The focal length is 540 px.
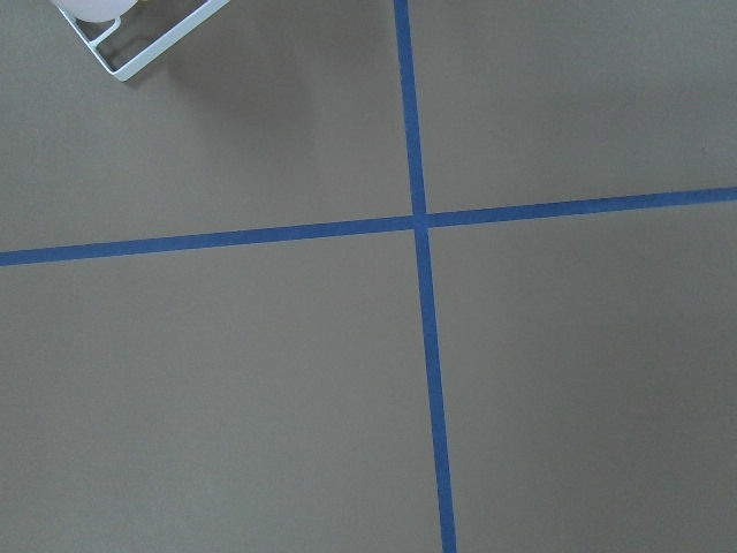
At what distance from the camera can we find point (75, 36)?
386 millimetres

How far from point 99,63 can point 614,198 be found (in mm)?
381

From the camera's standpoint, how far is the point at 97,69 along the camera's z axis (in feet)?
1.264

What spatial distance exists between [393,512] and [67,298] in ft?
0.916

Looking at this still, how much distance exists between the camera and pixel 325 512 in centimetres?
38.2

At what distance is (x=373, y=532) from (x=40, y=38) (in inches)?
16.91

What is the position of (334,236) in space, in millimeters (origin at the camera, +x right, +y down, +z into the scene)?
(-25, -31, 382)

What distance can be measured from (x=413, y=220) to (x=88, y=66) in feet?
0.853

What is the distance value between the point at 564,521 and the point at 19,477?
0.394 m

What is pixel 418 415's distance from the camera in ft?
1.252

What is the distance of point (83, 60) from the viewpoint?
385 mm

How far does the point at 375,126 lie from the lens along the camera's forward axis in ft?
1.254

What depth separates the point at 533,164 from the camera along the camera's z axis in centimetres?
38.0

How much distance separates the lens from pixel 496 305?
381 millimetres

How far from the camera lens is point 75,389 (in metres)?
0.385

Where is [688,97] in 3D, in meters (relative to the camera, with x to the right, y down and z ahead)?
(0.226, -0.129, 0.379)

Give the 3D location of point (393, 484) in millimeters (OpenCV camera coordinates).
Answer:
(17, 146, 382)

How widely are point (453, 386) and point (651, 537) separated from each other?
0.177 meters
